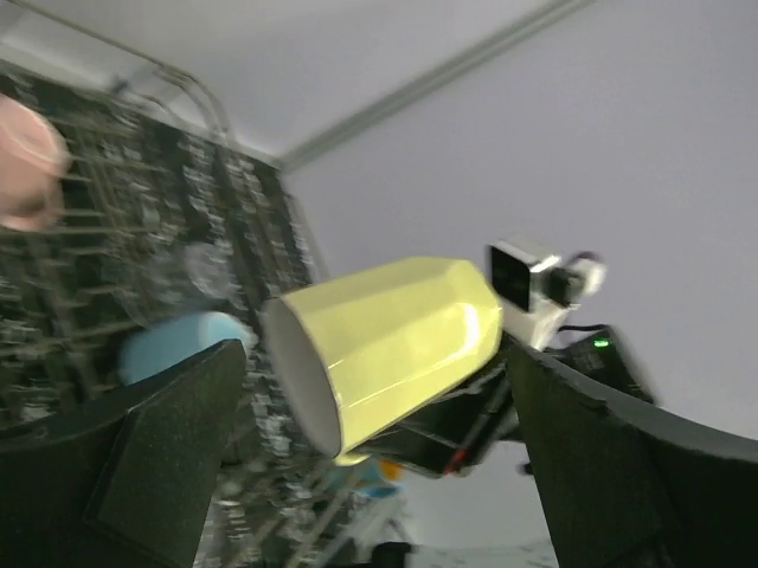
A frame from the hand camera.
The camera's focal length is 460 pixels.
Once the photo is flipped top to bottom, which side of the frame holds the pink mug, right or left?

left

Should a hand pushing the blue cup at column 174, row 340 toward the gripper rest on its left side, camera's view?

yes

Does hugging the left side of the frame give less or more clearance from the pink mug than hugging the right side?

less

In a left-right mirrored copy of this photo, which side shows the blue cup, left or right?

right

